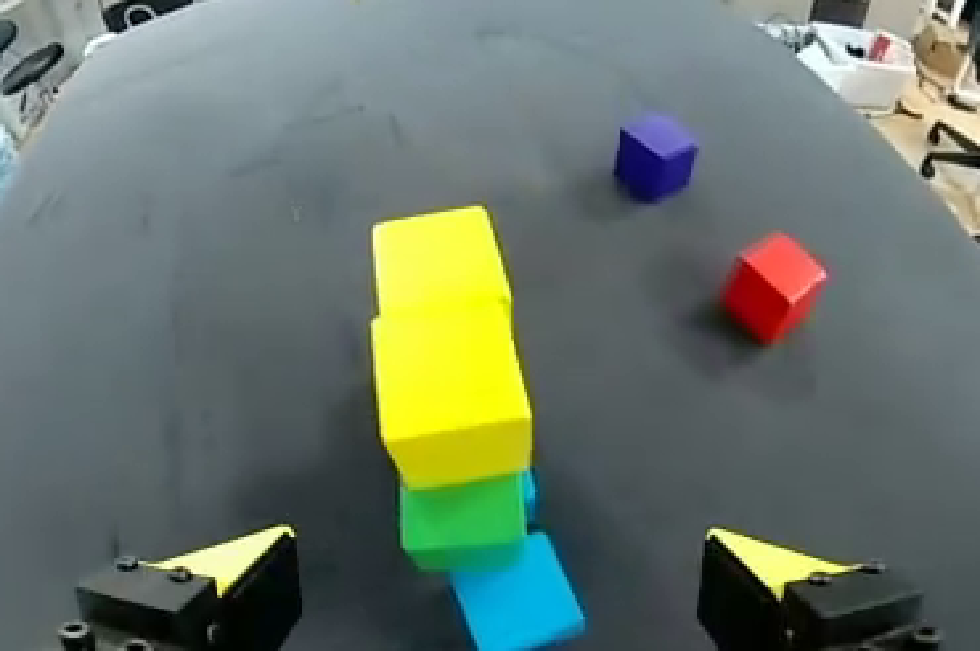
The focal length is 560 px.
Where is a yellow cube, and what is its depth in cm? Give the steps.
Location: (451, 382)
Endpoints: (377, 405), (522, 389)
Span in pixels = √((522 - 377)² + (405 - 389)²) = 146 px
Actual span ≈ 3.0 cm
Depth = focal length × actual span / span in pixels = 560 × 3.0 / 146 = 11.5 cm
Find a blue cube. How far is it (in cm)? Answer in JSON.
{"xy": [520, 607], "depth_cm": 14.0}
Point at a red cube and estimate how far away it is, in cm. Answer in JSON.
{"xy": [774, 284], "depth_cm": 20.4}
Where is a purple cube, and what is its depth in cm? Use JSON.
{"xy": [658, 149], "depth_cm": 25.3}
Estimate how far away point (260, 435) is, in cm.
20.4
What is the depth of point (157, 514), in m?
0.183
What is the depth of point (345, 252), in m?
0.258
